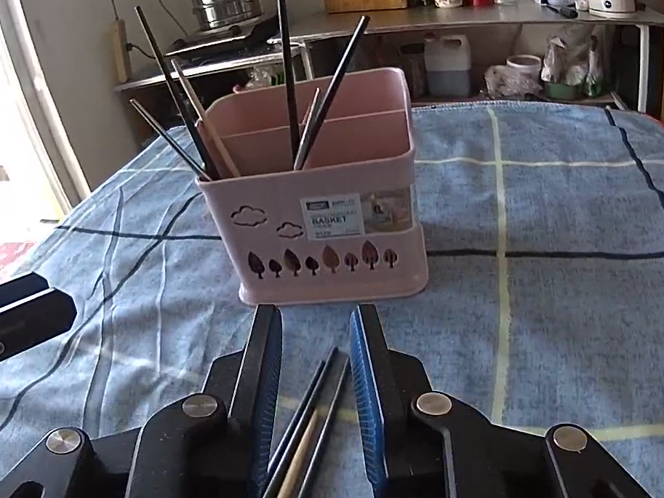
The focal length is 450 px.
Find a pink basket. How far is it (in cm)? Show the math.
Location: (324, 232)
Endpoints: (207, 203), (413, 180)
Size in the image = sqrt((413 - 207)^2 + (203 - 180)^2) = 207 px
Real size: about 13.7 cm
Distance from the camera = focal length * real size / size in the image = 450 * 13.7 / 207 = 29.8 cm
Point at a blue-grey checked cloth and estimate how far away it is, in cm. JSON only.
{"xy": [591, 291], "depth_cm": 26.4}
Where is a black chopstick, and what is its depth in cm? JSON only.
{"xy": [316, 113], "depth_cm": 25.5}
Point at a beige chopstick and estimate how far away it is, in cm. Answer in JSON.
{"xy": [292, 475], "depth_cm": 21.0}
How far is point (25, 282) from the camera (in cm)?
17.7
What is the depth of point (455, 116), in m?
0.548
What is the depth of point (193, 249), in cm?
41.9
